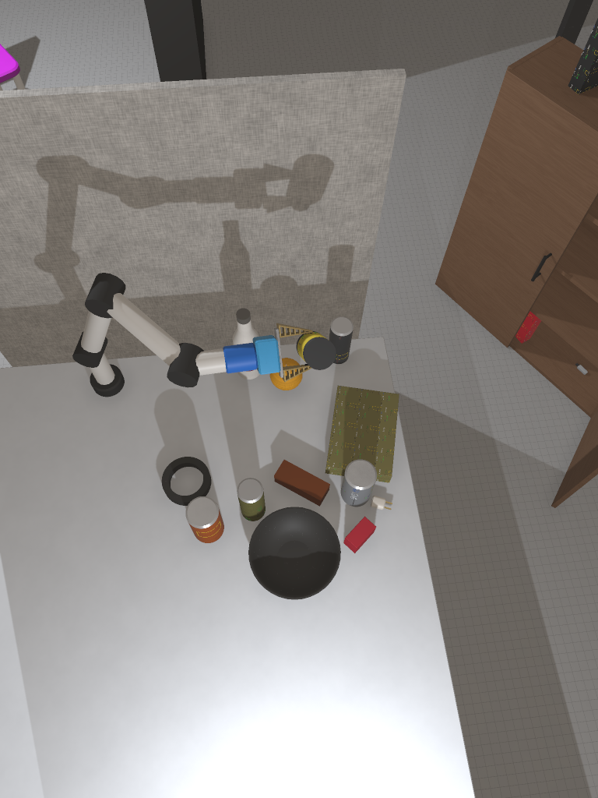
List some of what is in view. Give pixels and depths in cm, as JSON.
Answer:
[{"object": "block", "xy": [301, 482], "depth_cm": 134.7}, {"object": "can", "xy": [205, 519], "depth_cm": 122.2}]

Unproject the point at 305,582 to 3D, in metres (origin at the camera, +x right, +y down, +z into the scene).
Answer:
(0.014, 0.377, 1.280)

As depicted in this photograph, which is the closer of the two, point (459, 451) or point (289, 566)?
point (289, 566)

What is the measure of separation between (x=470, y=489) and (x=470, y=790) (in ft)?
3.407

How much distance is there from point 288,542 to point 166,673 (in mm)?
347

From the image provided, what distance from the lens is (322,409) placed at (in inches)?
57.98

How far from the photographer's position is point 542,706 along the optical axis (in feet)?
5.749

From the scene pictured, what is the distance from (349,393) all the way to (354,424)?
0.078m

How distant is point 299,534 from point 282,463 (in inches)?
6.23

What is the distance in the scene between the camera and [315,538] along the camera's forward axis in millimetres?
1319

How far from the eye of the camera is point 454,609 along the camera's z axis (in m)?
1.868

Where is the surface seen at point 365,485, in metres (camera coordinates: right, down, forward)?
(0.135, 0.176, 1.259)

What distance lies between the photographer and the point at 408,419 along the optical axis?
2.156m

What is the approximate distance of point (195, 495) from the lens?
4.418 ft

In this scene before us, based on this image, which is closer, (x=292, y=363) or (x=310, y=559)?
(x=310, y=559)

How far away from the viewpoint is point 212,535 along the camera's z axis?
127.8 cm

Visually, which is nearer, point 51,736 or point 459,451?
point 51,736

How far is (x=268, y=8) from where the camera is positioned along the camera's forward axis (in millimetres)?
3228
